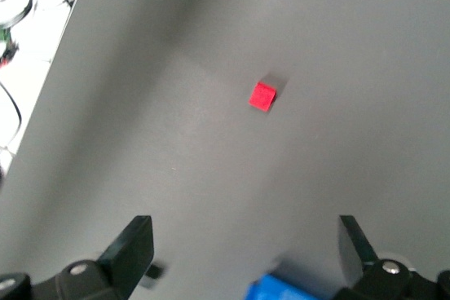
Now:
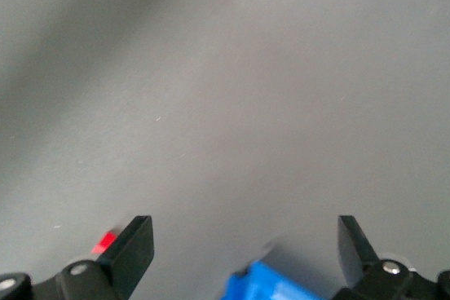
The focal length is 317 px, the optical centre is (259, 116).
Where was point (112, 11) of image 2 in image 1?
[128, 95]
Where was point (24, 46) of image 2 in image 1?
[77, 129]
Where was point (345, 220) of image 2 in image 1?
on the gripper
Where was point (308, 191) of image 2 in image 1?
[304, 214]
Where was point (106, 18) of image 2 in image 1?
[126, 101]
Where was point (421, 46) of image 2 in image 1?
[382, 82]
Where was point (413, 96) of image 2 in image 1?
[383, 125]
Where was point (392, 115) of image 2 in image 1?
[367, 144]
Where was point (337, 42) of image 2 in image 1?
[304, 91]
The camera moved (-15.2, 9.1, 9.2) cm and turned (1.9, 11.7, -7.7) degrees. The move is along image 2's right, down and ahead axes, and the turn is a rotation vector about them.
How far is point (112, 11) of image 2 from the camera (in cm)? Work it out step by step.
Same point in image 1: (128, 95)
Lens distortion: small
With the camera's turn undone = (128, 95) rotated by (-1.9, -11.7, 7.7) degrees = (49, 80)
Disparity in y = 80 - 11 = 69 px
Pixels from centre = 80 - 116 = -36 px
Depth = (focal length * move down - pixels from centre * move ahead) / disparity = (317 * 9.1 - (-36) * 9.2) / 69 = (2884.7 - (-331.2)) / 69 = 3215.9 / 69 = 46.6 cm
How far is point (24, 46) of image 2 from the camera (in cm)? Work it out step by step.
Same point in image 1: (77, 129)
Lens distortion: small
With the camera's turn undone = (77, 129) rotated by (-1.9, -11.7, 7.7) degrees = (-23, 109)
Disparity in y = 109 - 46 = 63 px
Pixels from centre = 109 - 116 = -7 px
Depth = (focal length * move down - pixels from centre * move ahead) / disparity = (317 * 9.1 - (-7) * 9.2) / 63 = (2884.7 - (-64.4)) / 63 = 2949.1 / 63 = 46.8 cm
